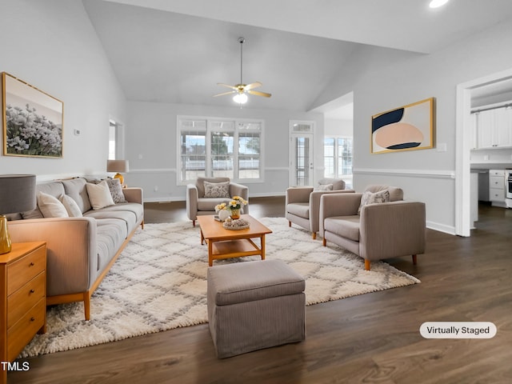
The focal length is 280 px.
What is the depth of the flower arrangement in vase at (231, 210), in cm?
338.7
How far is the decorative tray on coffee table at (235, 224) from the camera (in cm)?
308.2
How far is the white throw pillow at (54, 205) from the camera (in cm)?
231.4
